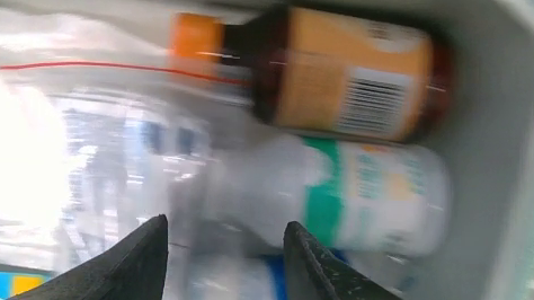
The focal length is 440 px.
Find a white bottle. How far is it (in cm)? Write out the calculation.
Position in the image: (365, 196)
Opposite edges: (210, 185), (448, 202)
Size in the image = sqrt((448 - 210)^2 + (202 - 185)^2) = 239 px
True size ≈ 8.9 cm
Depth = focal length * true size / size in the image = 440 * 8.9 / 239 = 16.4 cm
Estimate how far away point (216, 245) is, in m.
0.188
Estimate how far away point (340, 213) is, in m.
0.161
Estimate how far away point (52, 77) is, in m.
0.163
